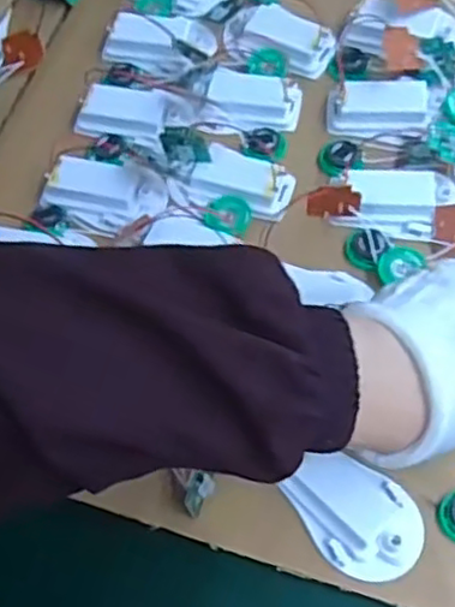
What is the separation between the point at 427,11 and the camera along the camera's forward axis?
519 mm

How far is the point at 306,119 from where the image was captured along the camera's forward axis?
516mm

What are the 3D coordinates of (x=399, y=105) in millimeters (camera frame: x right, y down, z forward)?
(109, -127, 497)

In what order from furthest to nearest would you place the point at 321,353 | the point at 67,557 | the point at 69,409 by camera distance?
the point at 67,557 > the point at 321,353 > the point at 69,409

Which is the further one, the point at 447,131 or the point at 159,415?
the point at 447,131

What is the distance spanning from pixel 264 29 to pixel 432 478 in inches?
12.69

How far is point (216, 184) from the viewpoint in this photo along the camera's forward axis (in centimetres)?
47.4

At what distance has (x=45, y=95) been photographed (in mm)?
533

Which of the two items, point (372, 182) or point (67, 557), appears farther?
point (372, 182)

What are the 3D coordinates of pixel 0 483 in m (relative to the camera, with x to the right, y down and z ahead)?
(-0.080, 0.063, 0.257)

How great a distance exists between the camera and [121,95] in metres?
0.51

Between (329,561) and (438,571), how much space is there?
5.4 cm

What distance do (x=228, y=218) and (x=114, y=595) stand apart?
229 mm

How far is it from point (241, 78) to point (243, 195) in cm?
9.2

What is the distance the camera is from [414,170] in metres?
0.48

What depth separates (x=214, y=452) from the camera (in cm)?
26.6

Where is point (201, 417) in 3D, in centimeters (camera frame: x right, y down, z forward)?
(-0.9, 4.0, 25.8)

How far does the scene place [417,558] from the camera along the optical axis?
372 mm

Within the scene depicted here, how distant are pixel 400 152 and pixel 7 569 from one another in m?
0.34

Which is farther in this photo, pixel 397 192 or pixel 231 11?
pixel 231 11

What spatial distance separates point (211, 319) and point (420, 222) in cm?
24.0

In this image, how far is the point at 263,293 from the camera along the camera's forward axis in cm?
29.1

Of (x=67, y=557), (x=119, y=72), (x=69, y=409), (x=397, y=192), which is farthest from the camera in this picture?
(x=119, y=72)
